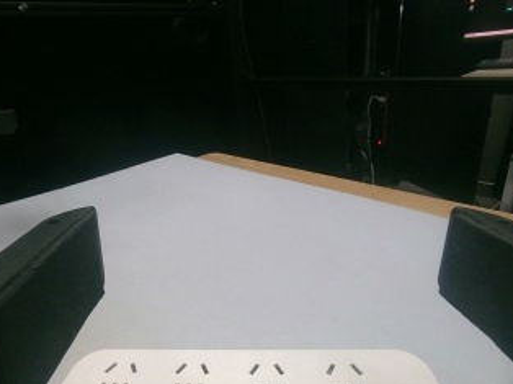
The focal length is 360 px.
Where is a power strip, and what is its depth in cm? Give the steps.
Location: (113, 371)
Endpoints: (72, 370), (428, 370)
Size in pixels = 428 - 72 = 356 px
Real size ≈ 20.2 cm
Distance from the camera = focal length * real size / size in pixels = 360 * 20.2 / 356 = 20.4 cm
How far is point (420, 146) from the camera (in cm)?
191.9
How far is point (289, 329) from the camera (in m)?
0.270
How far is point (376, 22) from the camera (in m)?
1.884
